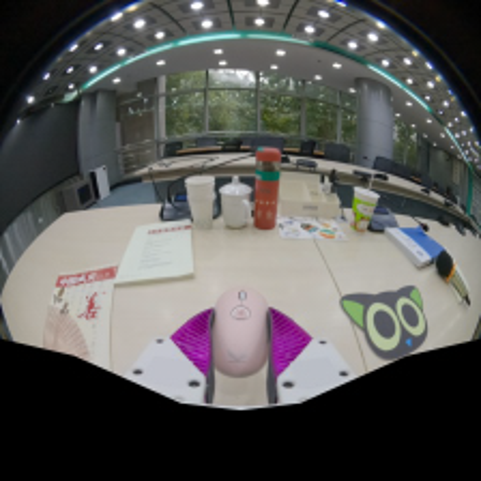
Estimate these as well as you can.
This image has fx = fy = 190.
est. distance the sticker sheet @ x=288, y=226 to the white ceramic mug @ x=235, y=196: 7.5 in.
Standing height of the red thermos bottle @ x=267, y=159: 8.3 in.
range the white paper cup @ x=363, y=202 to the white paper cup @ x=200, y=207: 18.6 in.
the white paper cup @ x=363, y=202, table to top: 5.2 in.
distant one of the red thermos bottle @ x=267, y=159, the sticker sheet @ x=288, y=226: The sticker sheet.
